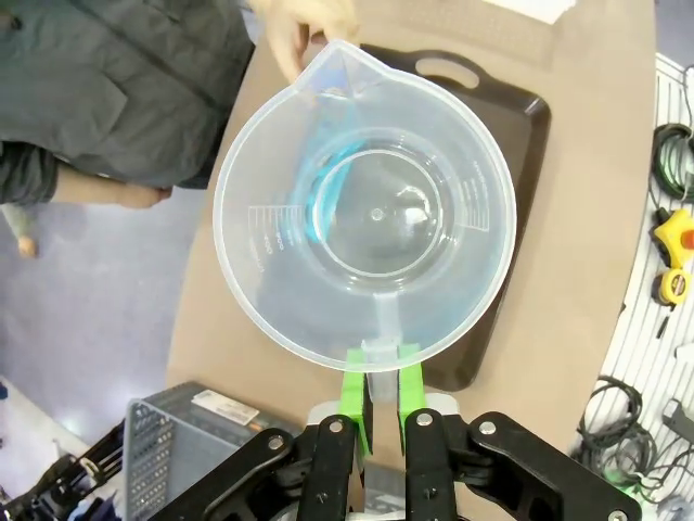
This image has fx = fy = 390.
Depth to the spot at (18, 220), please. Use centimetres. 153.0 cm.
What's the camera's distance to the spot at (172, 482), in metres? 0.545 m.
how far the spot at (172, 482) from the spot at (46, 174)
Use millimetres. 534 mm.
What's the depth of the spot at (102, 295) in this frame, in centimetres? 157.9 cm.
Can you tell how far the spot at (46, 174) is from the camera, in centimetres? 45.9 cm.
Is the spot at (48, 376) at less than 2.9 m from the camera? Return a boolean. True
